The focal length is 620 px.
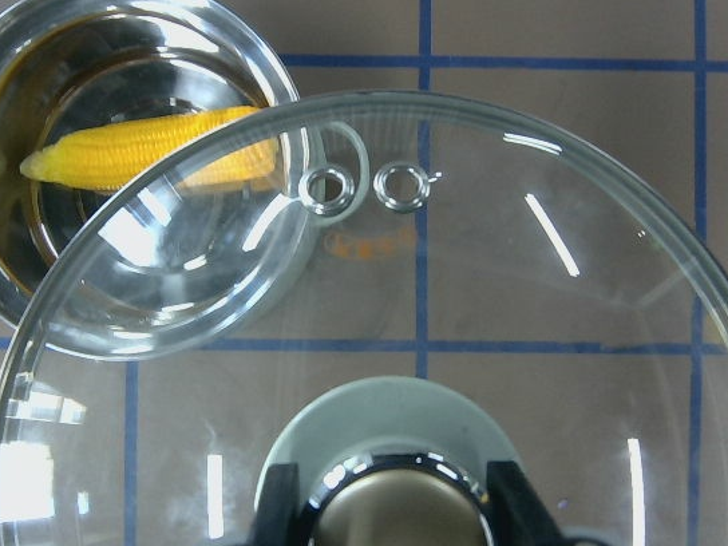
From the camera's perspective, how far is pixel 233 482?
21.4 cm

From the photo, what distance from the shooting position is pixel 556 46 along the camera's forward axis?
0.522 m

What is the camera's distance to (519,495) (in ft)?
0.424

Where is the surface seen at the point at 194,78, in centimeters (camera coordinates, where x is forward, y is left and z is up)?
(45.1, 12.5, 14.4)

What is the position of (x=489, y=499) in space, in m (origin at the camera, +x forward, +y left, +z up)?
(0.135, -0.027, -0.049)

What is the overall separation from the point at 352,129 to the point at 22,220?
12.75 inches

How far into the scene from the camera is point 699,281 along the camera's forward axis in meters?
0.210

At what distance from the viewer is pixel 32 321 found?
0.196 meters

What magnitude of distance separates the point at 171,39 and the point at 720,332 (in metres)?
0.378

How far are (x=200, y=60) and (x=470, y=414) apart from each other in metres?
0.371

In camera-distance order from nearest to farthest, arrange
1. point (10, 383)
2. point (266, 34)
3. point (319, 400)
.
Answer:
point (319, 400) < point (10, 383) < point (266, 34)

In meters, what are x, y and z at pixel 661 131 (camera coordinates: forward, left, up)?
(0.528, -0.253, 0.120)

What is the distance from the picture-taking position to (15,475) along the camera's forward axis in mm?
195

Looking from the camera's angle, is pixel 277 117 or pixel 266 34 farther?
pixel 266 34

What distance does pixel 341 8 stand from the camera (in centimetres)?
51.4

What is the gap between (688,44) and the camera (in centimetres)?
52.7

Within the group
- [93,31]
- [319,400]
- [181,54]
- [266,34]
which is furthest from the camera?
[266,34]

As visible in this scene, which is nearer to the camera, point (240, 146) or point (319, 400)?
point (319, 400)

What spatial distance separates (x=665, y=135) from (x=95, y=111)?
46.3 cm

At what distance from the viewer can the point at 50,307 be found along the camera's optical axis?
0.197 m

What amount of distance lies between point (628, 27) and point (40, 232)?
1.631 ft

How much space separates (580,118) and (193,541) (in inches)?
17.90

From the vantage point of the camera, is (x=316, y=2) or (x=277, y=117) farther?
(x=316, y=2)
